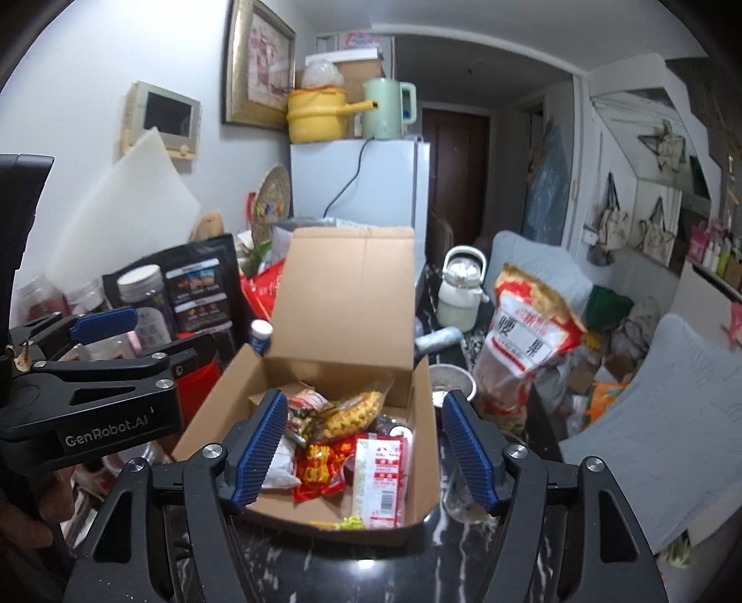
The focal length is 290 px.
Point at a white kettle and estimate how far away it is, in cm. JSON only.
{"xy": [459, 294], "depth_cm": 59.7}
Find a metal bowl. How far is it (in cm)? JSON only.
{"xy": [446, 377], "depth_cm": 47.6}
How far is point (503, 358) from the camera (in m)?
0.37
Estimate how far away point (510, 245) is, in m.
0.79
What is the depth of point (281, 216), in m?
0.76
